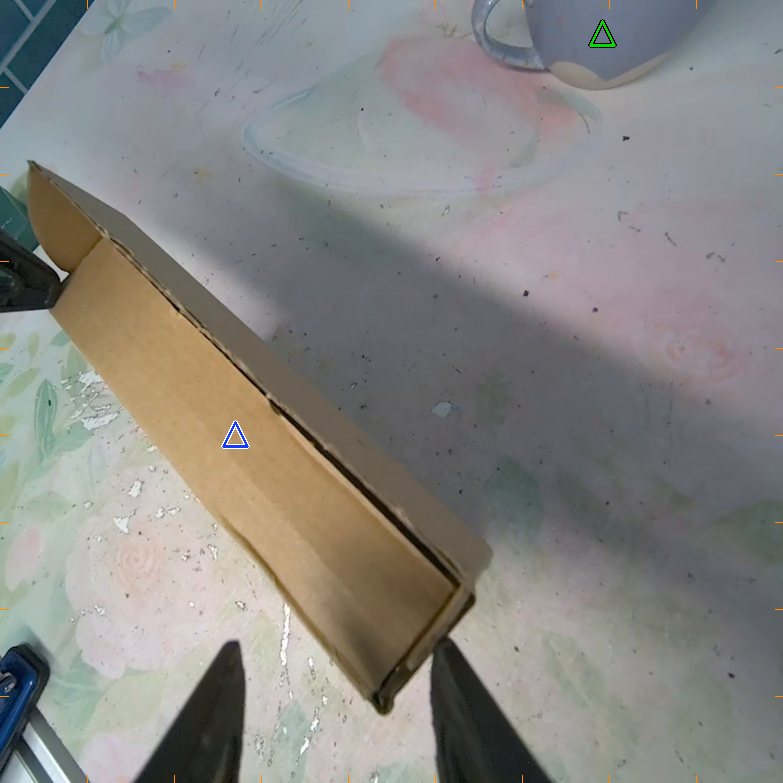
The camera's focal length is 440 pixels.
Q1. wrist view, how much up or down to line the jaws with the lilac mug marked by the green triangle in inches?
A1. 6 up

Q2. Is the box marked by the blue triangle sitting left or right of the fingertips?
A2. left

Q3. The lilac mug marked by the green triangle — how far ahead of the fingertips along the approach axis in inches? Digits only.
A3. 10

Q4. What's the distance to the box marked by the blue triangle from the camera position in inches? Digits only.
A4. 6

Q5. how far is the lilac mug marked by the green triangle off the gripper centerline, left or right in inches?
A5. 6 right

